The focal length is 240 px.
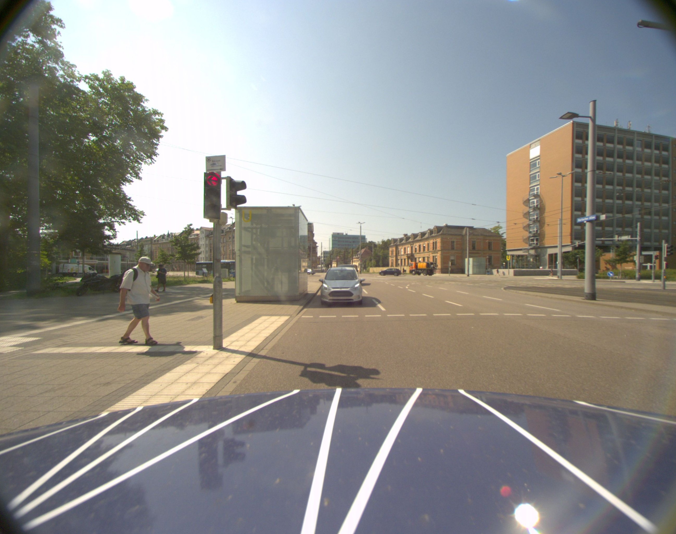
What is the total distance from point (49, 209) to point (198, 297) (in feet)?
47.9

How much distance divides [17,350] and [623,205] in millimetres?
102589

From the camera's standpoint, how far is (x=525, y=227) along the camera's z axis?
6841 centimetres

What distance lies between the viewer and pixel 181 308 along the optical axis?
9.99 meters

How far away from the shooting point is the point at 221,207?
13.9 ft

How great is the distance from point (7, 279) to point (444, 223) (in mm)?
80131

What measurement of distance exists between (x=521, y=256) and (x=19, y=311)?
267 feet

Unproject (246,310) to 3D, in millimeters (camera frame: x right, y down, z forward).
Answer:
(-3580, 1697, 9226)

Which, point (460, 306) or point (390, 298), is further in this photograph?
point (390, 298)

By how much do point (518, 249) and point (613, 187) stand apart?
2492cm

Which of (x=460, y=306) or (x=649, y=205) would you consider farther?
(x=649, y=205)

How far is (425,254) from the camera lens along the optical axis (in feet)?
246

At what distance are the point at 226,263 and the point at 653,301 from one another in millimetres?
44199

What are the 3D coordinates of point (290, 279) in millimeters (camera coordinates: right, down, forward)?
(-2085, 556, 10465)

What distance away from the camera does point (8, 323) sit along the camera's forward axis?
7144mm

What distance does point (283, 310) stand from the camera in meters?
8.78

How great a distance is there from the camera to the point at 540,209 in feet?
218

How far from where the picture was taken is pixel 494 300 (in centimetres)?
1155

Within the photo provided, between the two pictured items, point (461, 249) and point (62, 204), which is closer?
point (62, 204)

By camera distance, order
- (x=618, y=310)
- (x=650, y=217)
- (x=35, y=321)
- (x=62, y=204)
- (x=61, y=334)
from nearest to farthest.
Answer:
(x=61, y=334), (x=35, y=321), (x=618, y=310), (x=62, y=204), (x=650, y=217)

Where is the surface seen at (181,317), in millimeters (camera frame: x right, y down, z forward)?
(-5426, 1758, 8228)

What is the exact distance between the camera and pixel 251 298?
10.4 metres

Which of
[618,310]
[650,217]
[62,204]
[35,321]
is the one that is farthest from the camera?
[650,217]
